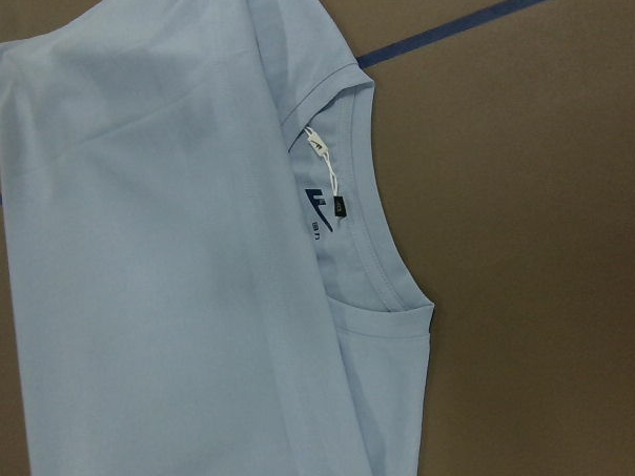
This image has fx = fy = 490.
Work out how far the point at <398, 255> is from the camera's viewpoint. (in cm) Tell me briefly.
From where the picture was taken, the point at <398, 255> is about 31.6 centimetres away.
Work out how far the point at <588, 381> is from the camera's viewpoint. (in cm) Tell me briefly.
From where the picture was taken, the point at <588, 381> is about 27.3 centimetres away.
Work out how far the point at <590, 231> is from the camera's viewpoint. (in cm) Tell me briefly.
From where the picture was taken, the point at <590, 231> is about 28.1 centimetres away.
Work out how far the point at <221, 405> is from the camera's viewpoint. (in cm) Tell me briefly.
From where the picture was taken, the point at <221, 405> is about 35.3 centimetres away.
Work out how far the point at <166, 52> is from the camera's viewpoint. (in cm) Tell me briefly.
From where the picture was taken, the point at <166, 52> is about 41.1 centimetres away.
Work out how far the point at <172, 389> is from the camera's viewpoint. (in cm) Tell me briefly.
From where the picture was taken, the point at <172, 389> is about 36.9 centimetres away.
